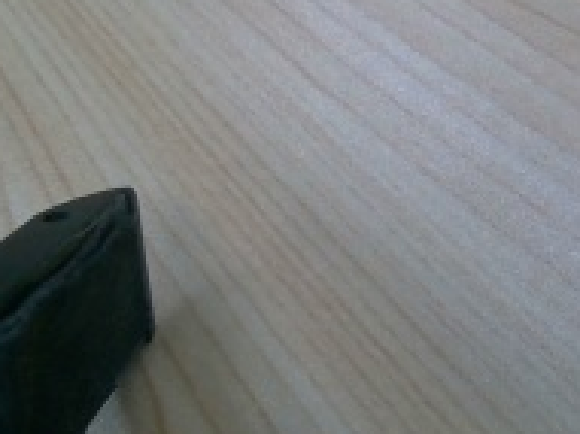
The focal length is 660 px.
* **lens-to-point at x=71, y=141 distance:** 0.117 m.
* **3D distance between the point at x=71, y=141 and the point at x=539, y=186:** 0.078 m.
* **distance from camera to the point at x=271, y=65:** 0.118 m.
* **nearer to lens (the point at x=539, y=186 / the point at x=37, y=83):** The point at x=539, y=186.
* **the point at x=150, y=180 observed depth:** 0.112 m.
* **the point at x=545, y=229 observed depth:** 0.099 m.
* **the point at x=520, y=116 distance from viewpoint:** 0.106 m.
